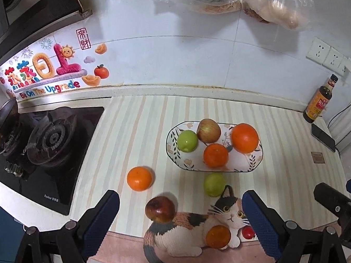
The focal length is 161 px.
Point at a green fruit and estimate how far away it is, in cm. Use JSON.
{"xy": [186, 141], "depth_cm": 40.8}
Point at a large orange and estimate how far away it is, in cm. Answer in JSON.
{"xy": [244, 138], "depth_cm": 39.6}
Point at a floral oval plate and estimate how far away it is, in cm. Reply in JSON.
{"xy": [253, 165], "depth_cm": 40.9}
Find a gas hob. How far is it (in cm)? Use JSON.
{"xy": [47, 140], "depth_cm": 44.5}
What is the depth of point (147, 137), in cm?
48.2
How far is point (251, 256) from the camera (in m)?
0.299
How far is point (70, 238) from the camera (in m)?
0.055
